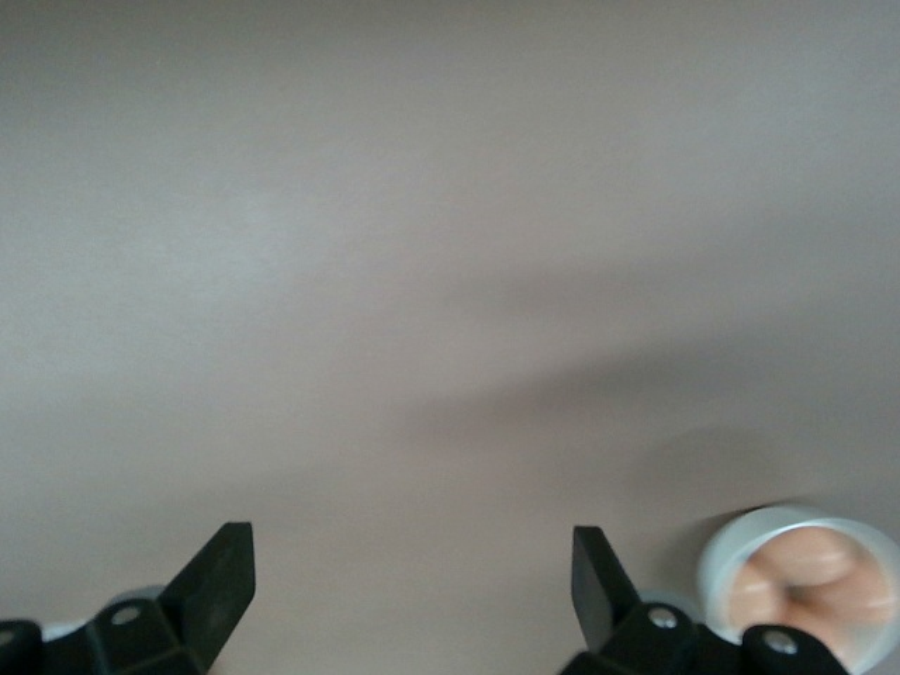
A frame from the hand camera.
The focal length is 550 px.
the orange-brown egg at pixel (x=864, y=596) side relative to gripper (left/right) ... right
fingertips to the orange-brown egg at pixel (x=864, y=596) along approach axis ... 160 mm
